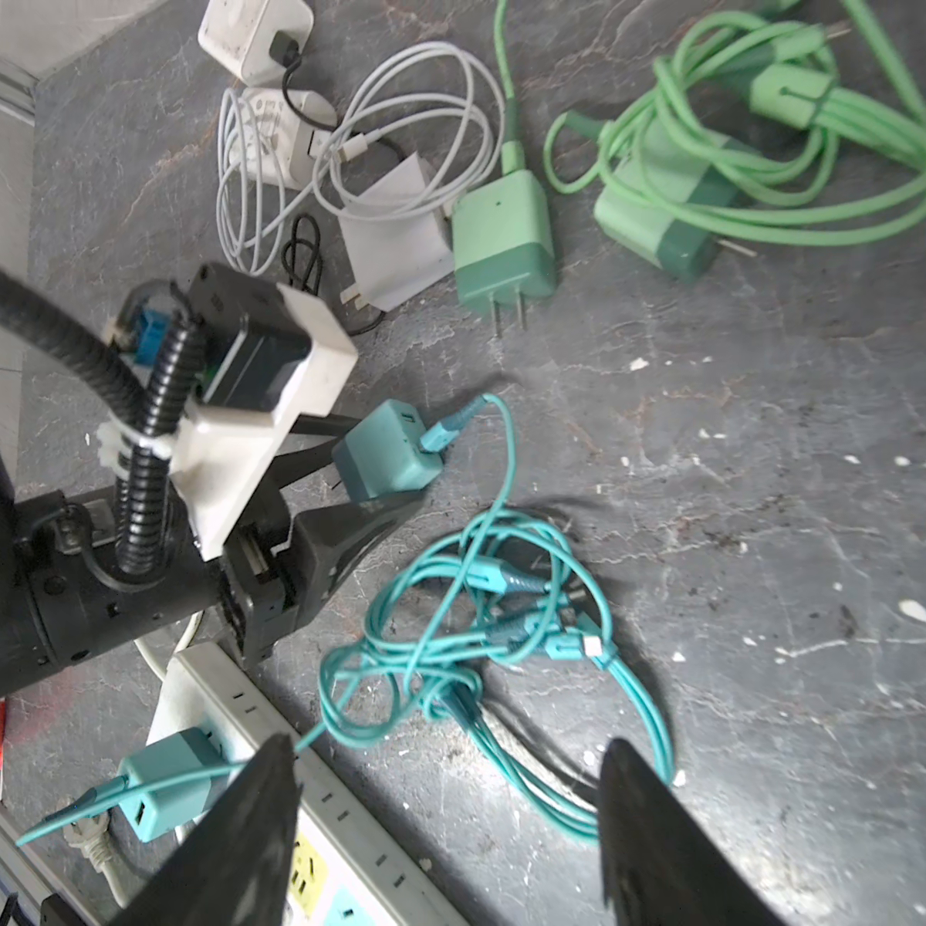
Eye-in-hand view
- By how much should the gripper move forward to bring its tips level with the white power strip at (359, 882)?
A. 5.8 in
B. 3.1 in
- B.
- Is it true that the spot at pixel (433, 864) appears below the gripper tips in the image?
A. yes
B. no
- A.
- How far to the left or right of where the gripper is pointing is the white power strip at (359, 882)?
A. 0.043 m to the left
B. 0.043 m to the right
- A.
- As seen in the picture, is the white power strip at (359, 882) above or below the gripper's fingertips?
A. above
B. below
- B.
